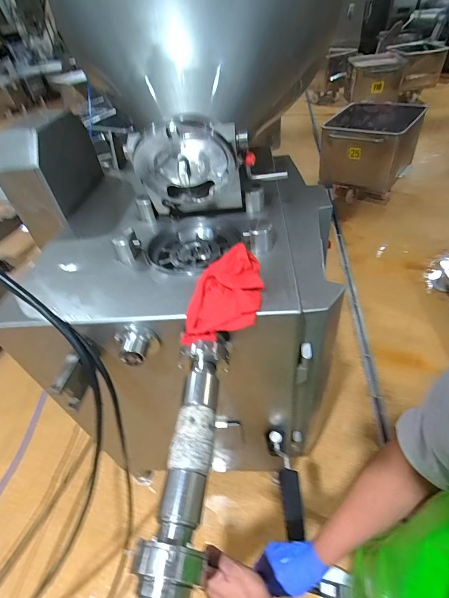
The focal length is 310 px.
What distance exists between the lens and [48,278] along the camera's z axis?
762mm

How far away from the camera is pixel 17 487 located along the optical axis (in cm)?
143.9

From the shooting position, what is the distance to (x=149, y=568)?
375 mm

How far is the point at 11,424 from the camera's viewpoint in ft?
5.528

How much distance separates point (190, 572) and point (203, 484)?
0.100 meters

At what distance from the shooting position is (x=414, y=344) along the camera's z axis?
5.471ft

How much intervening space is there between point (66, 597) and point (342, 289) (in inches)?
57.92

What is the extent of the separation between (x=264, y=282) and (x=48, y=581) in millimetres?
1430

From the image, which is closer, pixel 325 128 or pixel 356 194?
pixel 325 128

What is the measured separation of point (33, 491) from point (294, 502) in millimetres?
1268

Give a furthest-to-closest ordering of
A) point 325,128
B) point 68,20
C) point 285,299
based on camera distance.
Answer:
1. point 325,128
2. point 68,20
3. point 285,299

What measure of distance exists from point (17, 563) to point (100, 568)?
31.6 centimetres

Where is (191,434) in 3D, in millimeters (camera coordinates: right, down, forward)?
(-52, 214, 494)

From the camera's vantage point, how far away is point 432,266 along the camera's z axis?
2.113 meters

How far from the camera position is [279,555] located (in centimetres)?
49.7

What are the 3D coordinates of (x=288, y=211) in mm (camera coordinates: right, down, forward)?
(197, -268, 951)

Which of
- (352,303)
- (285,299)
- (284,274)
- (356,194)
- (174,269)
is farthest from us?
(356,194)

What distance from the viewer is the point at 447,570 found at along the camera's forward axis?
11.23 inches

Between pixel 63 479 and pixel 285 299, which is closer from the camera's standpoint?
pixel 285 299

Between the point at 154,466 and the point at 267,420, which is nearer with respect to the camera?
the point at 267,420

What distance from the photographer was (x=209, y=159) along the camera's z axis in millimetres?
708

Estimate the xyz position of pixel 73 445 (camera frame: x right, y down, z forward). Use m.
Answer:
(-0.762, 0.742, 1.579)

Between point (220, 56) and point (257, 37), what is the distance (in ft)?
0.482
